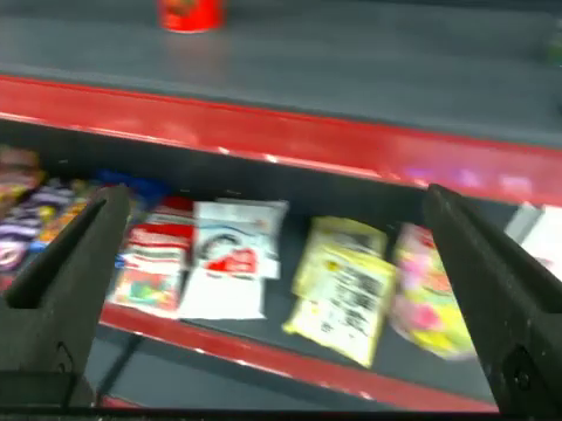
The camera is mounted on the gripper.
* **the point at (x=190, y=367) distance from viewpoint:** 0.979 m.
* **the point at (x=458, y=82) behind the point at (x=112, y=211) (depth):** 0.245 m.
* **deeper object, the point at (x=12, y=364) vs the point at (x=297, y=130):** The point at (x=297, y=130).
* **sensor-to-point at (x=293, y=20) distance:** 0.475 m.
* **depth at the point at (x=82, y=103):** 0.331 m.
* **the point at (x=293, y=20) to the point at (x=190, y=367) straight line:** 0.852 m.
